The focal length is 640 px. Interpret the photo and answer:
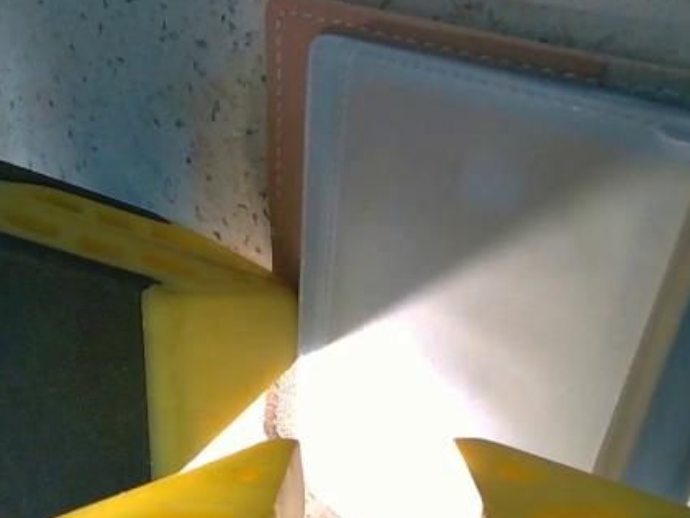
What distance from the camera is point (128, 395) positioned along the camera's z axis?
102 millimetres

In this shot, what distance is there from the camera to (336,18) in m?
0.107

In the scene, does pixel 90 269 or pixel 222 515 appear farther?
pixel 90 269

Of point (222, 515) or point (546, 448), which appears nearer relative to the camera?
point (222, 515)

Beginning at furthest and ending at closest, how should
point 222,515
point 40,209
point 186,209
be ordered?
point 186,209 > point 40,209 > point 222,515

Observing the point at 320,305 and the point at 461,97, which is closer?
the point at 461,97

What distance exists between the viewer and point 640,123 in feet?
0.232

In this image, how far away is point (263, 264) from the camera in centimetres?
14.3

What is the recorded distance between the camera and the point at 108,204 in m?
0.136

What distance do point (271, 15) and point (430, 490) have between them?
9.1 cm

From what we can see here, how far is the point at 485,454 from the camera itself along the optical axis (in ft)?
0.271

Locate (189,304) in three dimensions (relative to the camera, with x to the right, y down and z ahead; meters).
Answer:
(-0.025, 0.007, 0.103)

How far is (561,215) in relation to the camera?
8.1 cm

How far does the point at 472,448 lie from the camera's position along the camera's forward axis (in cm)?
8.5

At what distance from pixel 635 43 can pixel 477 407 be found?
0.057 metres

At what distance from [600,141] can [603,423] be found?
0.128 feet

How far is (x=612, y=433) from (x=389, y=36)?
6.8 cm

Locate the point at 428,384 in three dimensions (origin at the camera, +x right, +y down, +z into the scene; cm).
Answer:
(1.4, 2.1, 10.6)

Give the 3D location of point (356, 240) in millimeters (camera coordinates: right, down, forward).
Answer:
(2, -3, 106)

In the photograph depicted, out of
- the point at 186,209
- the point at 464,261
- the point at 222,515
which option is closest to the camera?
the point at 222,515

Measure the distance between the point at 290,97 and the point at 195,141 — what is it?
34 millimetres

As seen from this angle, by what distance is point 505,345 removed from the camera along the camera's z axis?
0.307 ft

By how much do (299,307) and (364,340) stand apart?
21mm
